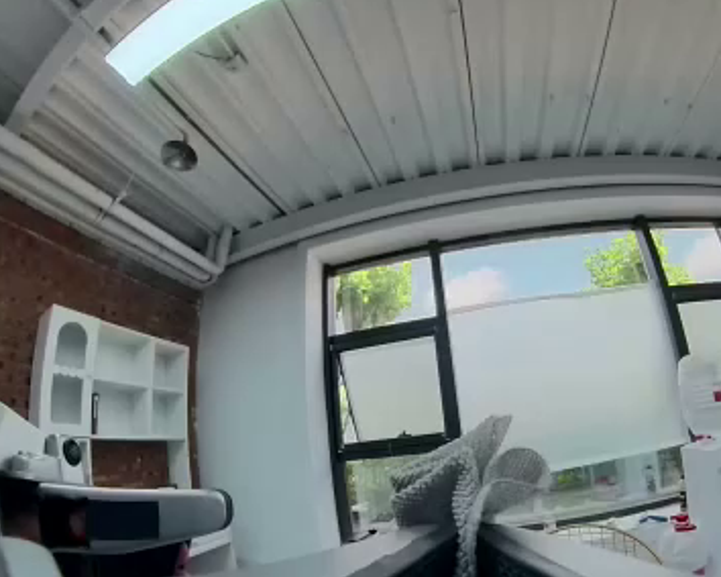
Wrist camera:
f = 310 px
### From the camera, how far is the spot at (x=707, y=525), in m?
Depth: 0.500 meters.

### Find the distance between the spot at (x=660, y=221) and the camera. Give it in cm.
About 174.3 centimeters from the camera.

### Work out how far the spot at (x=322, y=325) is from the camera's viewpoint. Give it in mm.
It's roughly 2440 millimeters from the lens.

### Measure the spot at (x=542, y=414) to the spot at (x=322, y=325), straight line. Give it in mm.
Best guess: 1742 millimeters.

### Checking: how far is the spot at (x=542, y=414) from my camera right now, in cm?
Looks like 161.4 centimeters.

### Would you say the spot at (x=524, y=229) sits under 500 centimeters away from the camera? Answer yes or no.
Yes.

